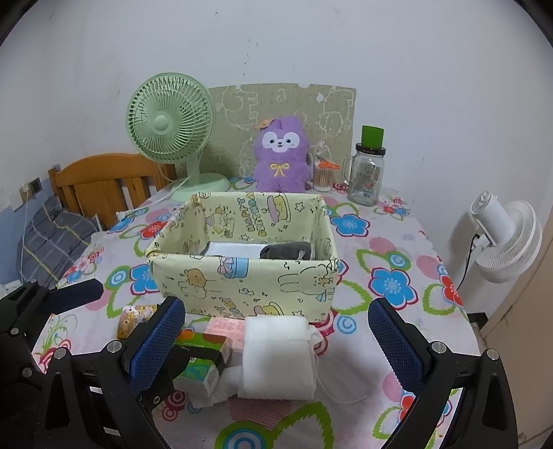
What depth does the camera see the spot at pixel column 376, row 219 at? 0.455 m
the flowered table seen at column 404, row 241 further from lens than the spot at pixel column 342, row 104 no
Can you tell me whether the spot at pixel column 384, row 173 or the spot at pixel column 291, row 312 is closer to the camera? the spot at pixel column 291, row 312
